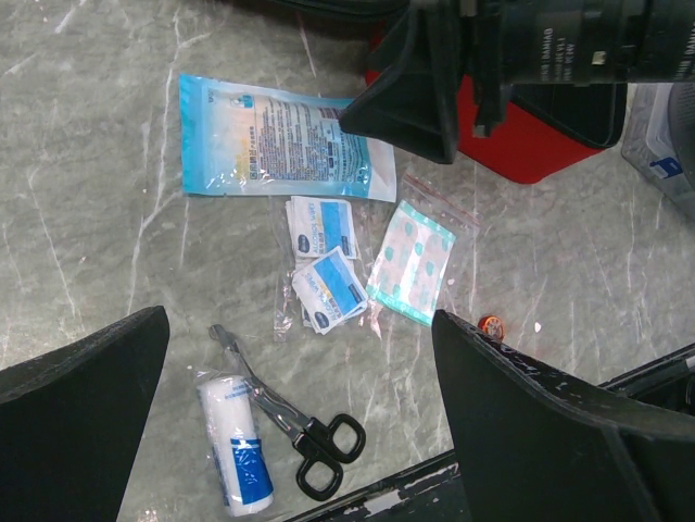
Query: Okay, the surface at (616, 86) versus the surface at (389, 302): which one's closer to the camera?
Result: the surface at (389, 302)
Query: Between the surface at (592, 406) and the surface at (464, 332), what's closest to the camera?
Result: the surface at (592, 406)
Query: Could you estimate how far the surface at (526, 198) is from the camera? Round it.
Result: 49 cm
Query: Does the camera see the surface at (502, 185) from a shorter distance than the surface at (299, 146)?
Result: no
